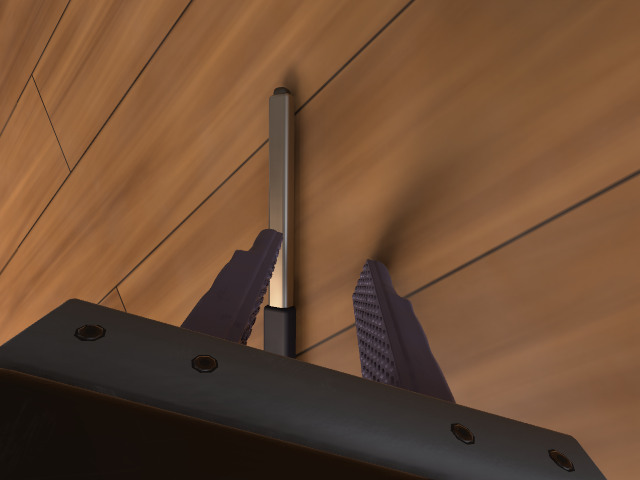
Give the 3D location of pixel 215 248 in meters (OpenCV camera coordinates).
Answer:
(-0.072, 0.006, 0.245)

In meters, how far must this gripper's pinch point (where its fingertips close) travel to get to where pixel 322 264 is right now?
0.02

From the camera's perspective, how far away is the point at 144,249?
11.14 inches

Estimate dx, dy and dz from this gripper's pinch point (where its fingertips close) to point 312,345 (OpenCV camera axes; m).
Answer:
(-0.004, 0.048, 0.025)

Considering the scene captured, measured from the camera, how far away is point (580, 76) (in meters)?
0.14

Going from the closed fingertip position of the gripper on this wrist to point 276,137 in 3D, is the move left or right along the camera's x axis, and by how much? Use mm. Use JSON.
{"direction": "left", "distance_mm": 24}

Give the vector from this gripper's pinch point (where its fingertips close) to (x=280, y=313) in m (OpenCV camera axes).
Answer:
(-0.022, 0.029, 0.021)

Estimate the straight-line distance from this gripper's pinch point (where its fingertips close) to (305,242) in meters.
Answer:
0.03

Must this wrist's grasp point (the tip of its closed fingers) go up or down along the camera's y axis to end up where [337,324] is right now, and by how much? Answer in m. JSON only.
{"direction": "down", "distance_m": 0.034}

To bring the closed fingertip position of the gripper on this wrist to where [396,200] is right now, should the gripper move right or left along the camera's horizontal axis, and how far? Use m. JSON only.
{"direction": "right", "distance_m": 0.039}

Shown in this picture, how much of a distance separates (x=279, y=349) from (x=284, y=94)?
145mm

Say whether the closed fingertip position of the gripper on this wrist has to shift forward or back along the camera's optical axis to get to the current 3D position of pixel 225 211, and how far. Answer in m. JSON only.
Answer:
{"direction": "forward", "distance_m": 0.054}

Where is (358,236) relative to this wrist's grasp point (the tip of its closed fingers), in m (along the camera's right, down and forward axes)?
(0.021, -0.015, 0.007)

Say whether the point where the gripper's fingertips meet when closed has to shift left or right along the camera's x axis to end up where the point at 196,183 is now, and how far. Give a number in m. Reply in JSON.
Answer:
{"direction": "left", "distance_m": 0.086}

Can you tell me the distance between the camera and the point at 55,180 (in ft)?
1.13

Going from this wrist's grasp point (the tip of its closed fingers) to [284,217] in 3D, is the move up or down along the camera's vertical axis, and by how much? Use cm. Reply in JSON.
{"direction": "up", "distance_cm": 2.6}

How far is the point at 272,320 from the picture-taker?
20.9 cm

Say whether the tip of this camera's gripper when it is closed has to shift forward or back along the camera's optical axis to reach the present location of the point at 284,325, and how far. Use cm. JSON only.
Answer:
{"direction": "forward", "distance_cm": 2.0}
